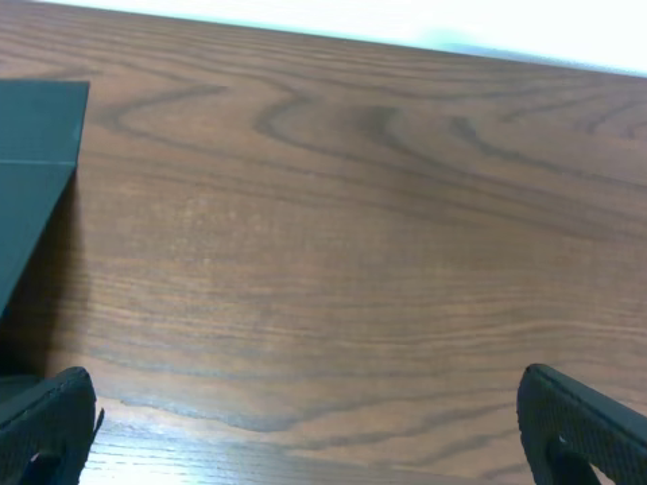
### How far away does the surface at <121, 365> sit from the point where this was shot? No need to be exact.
32 cm

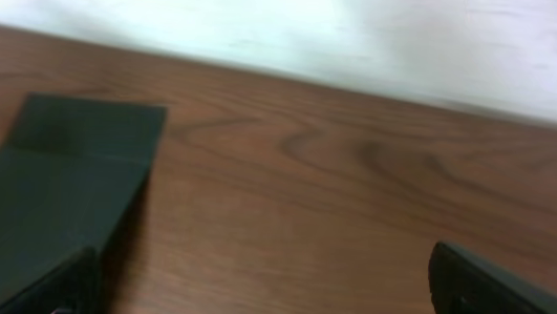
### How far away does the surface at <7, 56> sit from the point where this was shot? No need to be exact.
46 cm

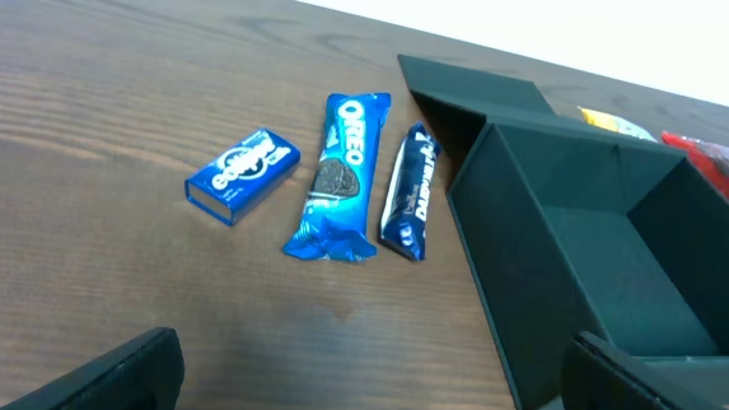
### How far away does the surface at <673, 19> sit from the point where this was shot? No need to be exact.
64 cm

